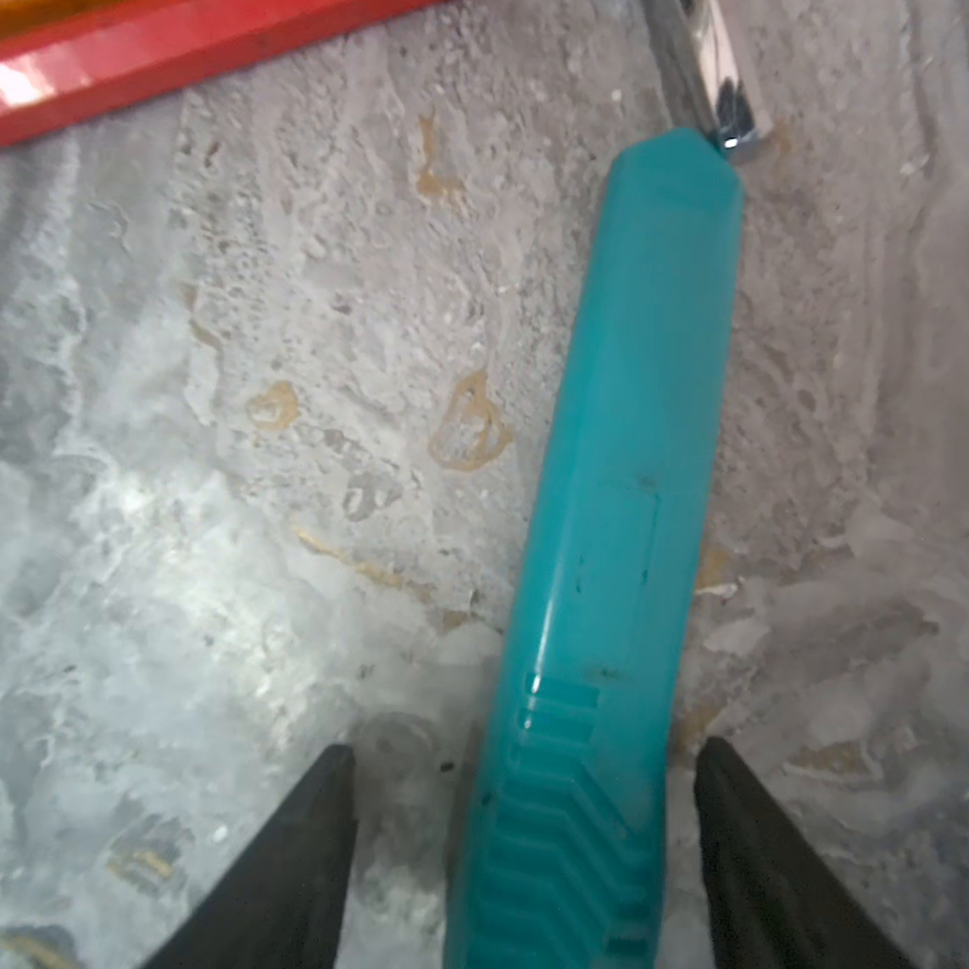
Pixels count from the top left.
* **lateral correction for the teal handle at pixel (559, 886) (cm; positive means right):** 0.7
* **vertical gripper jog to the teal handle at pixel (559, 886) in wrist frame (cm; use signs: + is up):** -0.5
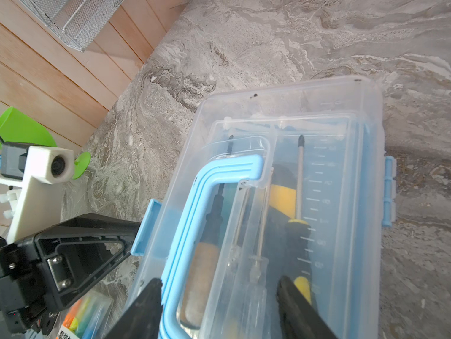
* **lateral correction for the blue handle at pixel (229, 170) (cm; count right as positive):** 0.9
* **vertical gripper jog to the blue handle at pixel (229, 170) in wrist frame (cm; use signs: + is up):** 2.7
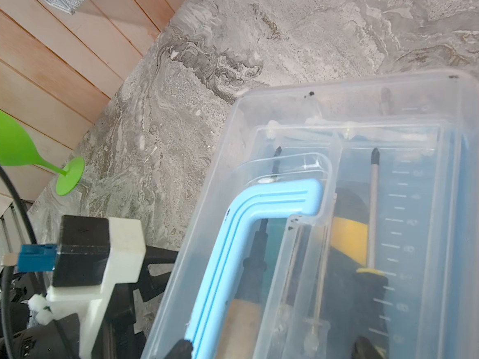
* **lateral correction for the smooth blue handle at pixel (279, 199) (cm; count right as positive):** 0.7
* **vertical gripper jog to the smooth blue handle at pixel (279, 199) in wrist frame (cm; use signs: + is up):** 2.0
